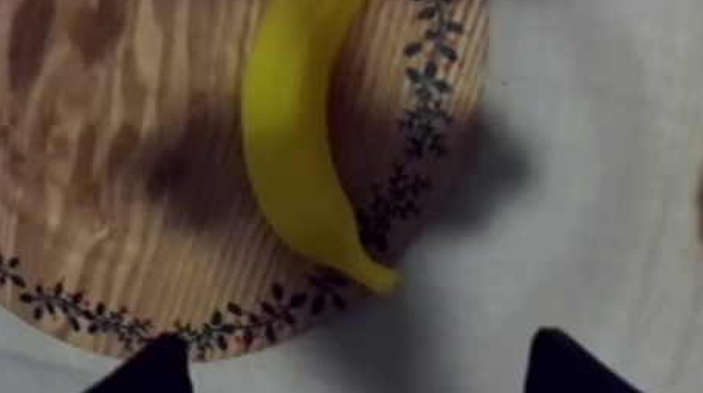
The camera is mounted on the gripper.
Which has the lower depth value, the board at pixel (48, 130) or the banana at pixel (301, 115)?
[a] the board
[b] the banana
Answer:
b
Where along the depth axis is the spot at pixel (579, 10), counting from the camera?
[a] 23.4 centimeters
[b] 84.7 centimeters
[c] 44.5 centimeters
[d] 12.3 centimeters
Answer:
a
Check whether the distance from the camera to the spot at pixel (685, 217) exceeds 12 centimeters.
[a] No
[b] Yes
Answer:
b
